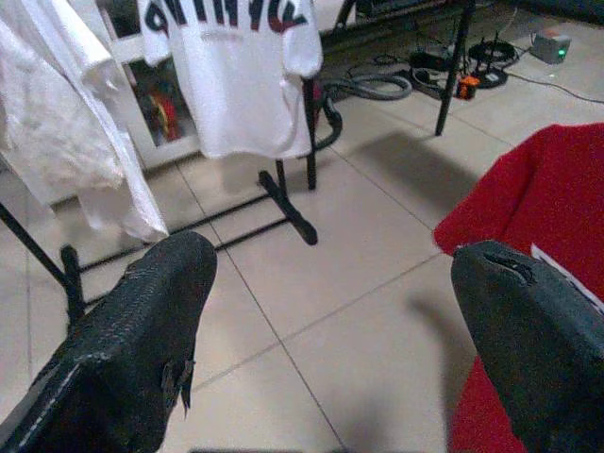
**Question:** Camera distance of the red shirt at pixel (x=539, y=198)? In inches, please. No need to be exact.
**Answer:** about 13in

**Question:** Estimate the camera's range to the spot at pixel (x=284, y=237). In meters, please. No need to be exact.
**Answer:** about 1.11m

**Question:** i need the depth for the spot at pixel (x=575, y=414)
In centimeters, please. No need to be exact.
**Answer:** about 6cm

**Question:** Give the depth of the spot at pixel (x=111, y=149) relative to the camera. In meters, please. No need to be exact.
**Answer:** about 0.71m

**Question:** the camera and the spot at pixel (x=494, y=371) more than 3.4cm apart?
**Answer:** yep

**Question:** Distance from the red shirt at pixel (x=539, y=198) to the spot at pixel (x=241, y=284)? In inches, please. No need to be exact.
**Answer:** about 31in

